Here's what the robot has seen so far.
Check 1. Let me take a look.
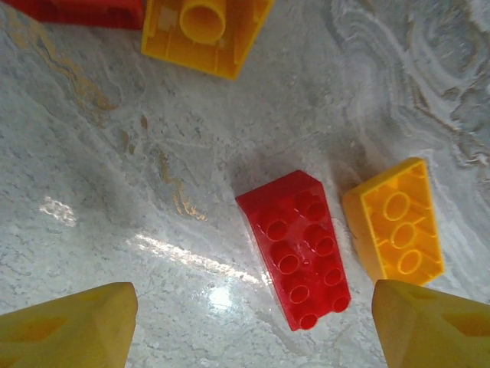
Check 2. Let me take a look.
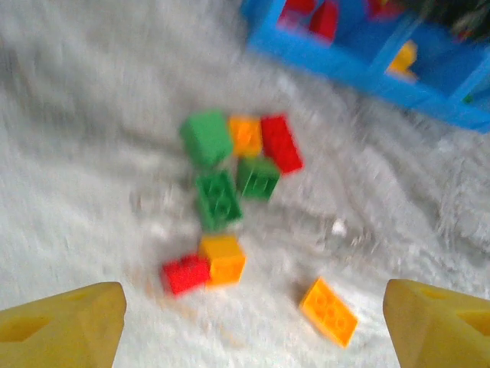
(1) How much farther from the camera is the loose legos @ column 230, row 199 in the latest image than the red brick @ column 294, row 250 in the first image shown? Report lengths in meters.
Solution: 0.146 meters
